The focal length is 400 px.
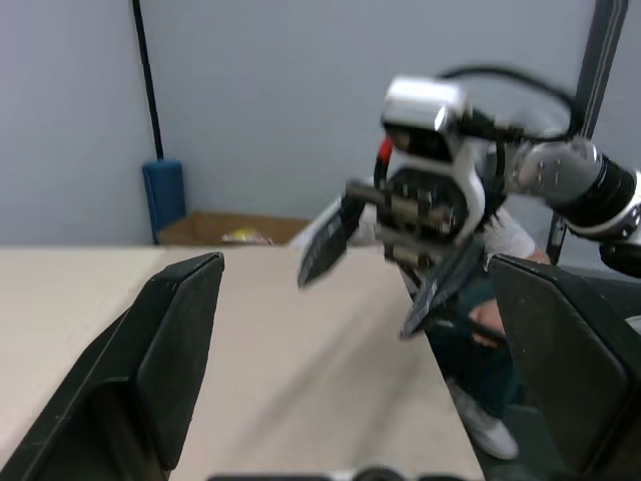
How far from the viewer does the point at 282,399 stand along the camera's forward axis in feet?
1.22

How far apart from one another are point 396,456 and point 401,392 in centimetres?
7.3

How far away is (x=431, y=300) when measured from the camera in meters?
0.20

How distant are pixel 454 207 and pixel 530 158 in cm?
11.5

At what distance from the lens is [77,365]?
6.1 centimetres

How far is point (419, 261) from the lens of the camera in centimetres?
25.5

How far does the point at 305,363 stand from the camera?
1.366 ft

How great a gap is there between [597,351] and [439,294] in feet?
0.45

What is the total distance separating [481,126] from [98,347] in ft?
0.70

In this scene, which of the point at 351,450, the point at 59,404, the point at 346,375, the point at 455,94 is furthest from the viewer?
the point at 346,375

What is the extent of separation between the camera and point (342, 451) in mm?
317

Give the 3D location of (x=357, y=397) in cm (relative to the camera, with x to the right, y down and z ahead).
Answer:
(3.5, 14.6, 37.3)

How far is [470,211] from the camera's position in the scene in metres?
0.23

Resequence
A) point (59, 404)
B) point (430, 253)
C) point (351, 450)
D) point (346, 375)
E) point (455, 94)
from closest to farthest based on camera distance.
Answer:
point (59, 404), point (455, 94), point (430, 253), point (351, 450), point (346, 375)

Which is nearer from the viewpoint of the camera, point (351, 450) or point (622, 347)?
point (622, 347)

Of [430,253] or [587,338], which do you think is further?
[430,253]

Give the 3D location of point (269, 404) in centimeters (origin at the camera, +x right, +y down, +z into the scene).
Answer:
(-4.7, 15.0, 36.4)

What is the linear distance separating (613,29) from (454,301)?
1075 mm

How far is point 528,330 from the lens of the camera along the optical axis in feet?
0.28

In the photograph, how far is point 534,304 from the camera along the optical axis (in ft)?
0.27

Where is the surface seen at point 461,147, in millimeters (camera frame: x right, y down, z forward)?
(79, -53, 221)

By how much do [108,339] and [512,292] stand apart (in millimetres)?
82

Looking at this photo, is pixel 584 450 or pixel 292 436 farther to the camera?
pixel 292 436
